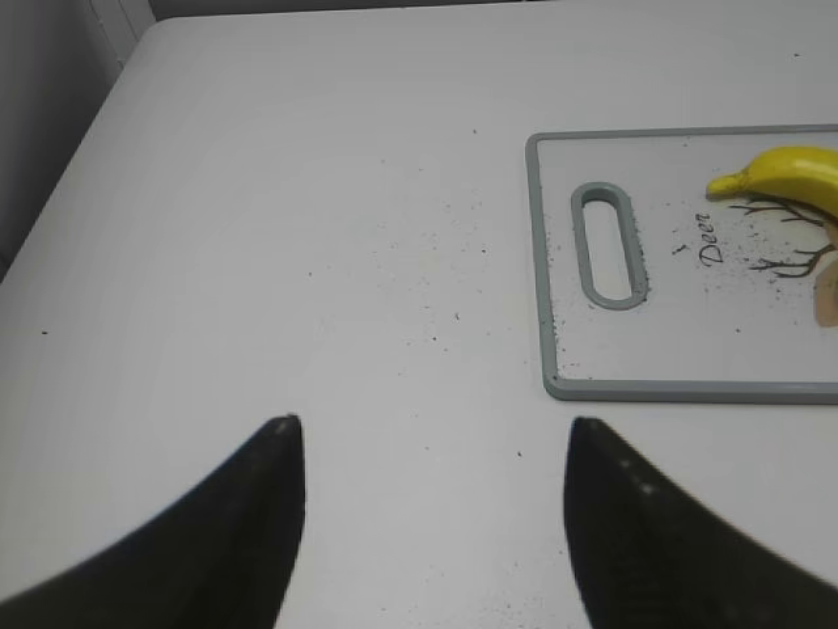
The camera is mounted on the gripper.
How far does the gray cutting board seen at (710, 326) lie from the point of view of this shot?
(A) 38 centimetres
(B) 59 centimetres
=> A
